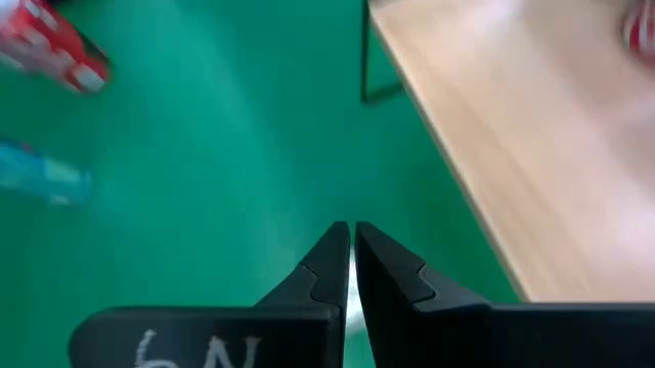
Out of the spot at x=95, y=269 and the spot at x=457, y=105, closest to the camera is the spot at x=457, y=105.
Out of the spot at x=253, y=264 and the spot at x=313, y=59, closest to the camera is the spot at x=253, y=264.
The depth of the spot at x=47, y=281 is 36.5 centimeters.
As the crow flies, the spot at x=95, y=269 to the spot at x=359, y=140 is 32.6 centimeters.
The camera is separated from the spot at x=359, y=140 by 37.0 centimeters.
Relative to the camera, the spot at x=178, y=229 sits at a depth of 36.5 centimeters.
